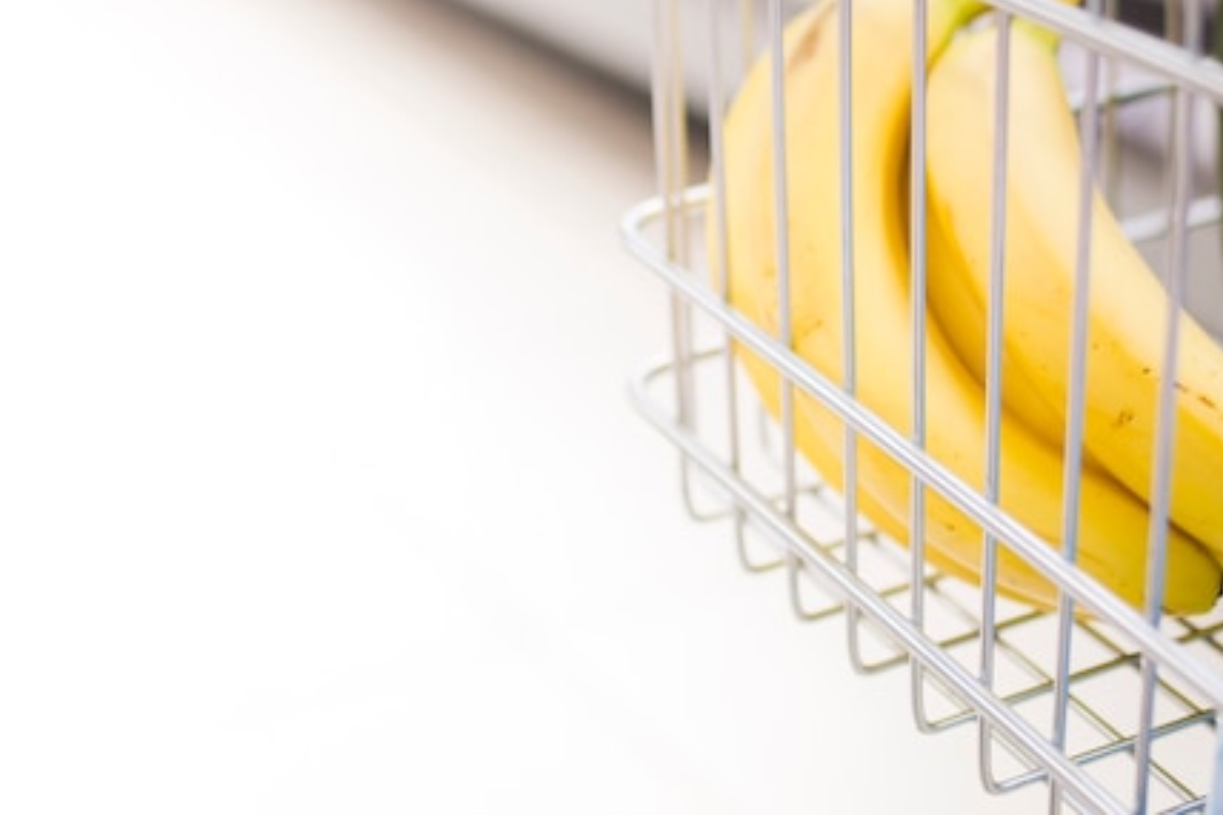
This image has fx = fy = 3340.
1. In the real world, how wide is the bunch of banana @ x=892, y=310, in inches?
Approximately 4 in
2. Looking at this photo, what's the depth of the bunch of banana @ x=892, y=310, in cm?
Approximately 92 cm
